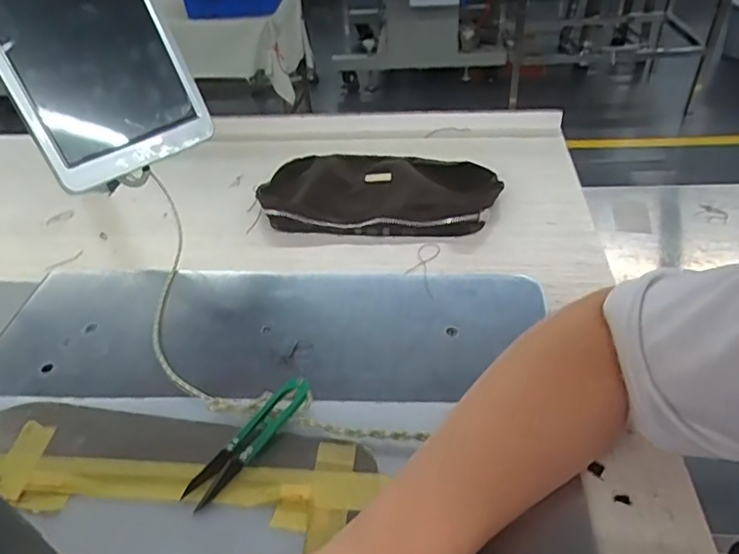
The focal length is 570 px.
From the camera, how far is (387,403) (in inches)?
16.05

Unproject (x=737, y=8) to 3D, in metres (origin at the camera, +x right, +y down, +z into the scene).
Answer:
(1.217, -0.888, 1.902)

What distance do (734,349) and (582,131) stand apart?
2467 mm

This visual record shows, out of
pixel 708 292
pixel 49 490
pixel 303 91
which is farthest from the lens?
pixel 303 91

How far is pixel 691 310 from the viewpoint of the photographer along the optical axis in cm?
30.1

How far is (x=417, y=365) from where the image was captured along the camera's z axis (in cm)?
44.0

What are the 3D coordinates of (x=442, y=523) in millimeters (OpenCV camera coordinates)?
(37, 126, 293)

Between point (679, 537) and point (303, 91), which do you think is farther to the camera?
point (303, 91)

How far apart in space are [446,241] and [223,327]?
0.228 m

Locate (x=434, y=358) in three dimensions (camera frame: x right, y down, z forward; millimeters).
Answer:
(50, 63, 442)

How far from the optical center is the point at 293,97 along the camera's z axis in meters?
2.360

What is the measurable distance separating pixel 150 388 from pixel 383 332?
18.3 centimetres

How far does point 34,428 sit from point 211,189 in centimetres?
35.1

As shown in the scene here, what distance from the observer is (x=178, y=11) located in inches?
92.81

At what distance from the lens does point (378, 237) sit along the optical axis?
0.579m

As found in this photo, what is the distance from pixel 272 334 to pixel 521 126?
46.6 cm

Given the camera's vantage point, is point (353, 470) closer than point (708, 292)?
No

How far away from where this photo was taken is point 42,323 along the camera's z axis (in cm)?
49.7

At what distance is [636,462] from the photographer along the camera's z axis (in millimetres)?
372

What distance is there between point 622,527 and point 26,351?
1.509 ft

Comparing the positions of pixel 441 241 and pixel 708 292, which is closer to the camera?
pixel 708 292

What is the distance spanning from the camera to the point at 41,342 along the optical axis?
479mm

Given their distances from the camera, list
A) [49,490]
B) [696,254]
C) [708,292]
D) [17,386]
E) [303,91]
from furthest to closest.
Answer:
[303,91] > [696,254] > [17,386] > [49,490] > [708,292]
